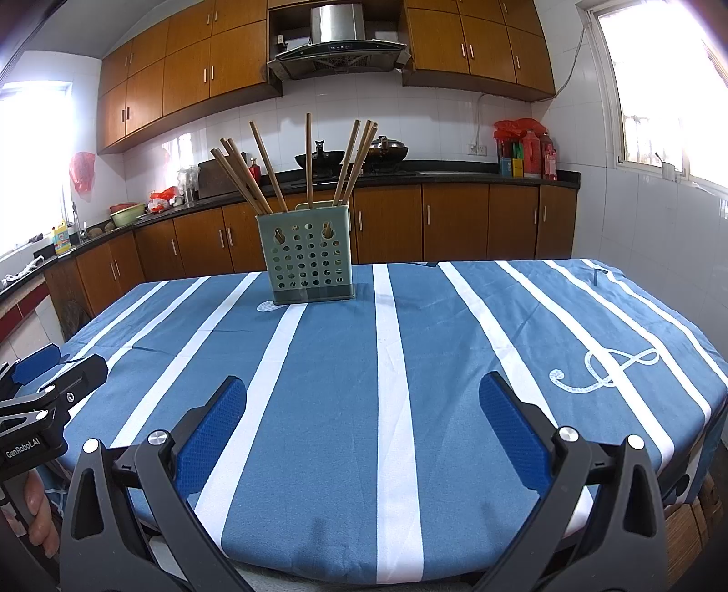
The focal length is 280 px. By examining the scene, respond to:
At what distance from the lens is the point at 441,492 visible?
0.15 meters

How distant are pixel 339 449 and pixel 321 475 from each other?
0.087 ft

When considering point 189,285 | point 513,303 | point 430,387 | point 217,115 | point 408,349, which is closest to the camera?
point 430,387

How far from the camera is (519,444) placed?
7.3 cm

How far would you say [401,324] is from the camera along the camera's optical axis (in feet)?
1.15

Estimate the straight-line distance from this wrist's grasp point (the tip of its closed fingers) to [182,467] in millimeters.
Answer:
91

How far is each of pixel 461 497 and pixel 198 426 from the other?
0.17 metres

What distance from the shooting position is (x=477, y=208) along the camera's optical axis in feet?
4.87

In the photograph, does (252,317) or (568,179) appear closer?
(252,317)

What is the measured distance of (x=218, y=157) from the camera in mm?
294

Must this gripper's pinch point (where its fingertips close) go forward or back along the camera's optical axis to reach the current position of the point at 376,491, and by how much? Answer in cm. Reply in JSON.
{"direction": "forward", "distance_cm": 2.8}

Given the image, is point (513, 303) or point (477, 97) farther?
point (477, 97)

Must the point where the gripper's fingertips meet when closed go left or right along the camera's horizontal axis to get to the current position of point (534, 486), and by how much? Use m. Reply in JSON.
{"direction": "right", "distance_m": 0.050}

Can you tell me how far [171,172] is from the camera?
1.76m

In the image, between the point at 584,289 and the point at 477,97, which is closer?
the point at 584,289

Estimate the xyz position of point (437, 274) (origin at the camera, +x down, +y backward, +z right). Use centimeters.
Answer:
(-3.8, -49.4, 13.2)

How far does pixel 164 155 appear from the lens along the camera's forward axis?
1.70 m

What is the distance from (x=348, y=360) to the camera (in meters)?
0.29

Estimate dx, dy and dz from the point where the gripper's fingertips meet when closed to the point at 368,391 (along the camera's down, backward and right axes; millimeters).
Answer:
(52, -122, 3)

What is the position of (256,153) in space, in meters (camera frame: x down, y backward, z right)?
(-1.050, -1.783, -0.797)

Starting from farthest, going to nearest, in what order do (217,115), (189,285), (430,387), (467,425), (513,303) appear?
(217,115) > (189,285) > (513,303) > (430,387) > (467,425)

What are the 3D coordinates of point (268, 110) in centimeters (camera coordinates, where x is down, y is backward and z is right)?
(-135.8, -165.5, -70.1)

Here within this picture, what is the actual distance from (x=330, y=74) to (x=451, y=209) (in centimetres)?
133.3

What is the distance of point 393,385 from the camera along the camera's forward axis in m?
0.26

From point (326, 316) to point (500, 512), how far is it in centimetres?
31.2

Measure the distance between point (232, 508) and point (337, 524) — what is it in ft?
0.25

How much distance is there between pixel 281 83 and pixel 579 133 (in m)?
2.12
